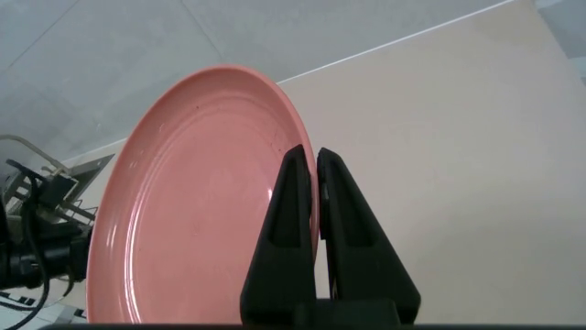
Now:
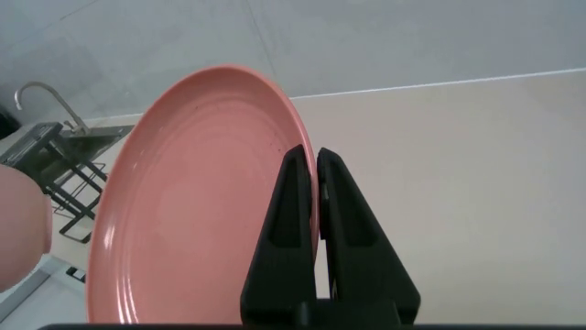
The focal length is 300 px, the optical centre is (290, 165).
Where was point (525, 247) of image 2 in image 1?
[490, 185]
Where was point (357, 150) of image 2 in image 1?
[324, 130]
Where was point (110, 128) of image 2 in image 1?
[89, 163]
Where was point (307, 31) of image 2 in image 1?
[252, 24]
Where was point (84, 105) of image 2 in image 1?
[61, 148]
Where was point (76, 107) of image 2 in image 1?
[53, 151]
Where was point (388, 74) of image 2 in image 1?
[342, 48]
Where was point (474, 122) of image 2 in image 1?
[430, 75]
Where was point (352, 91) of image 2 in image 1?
[312, 73]
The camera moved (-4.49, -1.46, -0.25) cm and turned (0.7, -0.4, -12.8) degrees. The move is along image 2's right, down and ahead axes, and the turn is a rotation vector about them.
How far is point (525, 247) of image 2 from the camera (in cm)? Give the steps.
Match in image 1: (490, 185)
Lens distortion: small
With the camera's turn undone = (490, 185) rotated by (-0.7, 0.4, 12.8) degrees = (483, 233)
Disparity in x = 483 - 525 = -42 px
Pixels from centre = 483 - 290 = 193 px
Depth = (focal length × move right - pixels from centre × move ahead) / disparity = (300 × (-4.49) - 193 × (-0.25)) / (-42) = (-1347 - (-48.25)) / (-42) = -1298.75 / (-42) = 30.9 cm
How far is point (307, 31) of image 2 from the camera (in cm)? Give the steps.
Match in image 1: (252, 24)
Lens distortion: small
With the camera's turn undone = (252, 24) rotated by (-0.7, 0.4, 12.8) degrees = (286, 24)
Disparity in x = 286 - 307 = -21 px
Pixels from centre = 286 - 290 = -4 px
Depth = (focal length × move right - pixels from centre × move ahead) / disparity = (300 × (-4.49) - (-4) × (-0.25)) / (-21) = (-1347 - 1) / (-21) = -1348 / (-21) = 64.2 cm
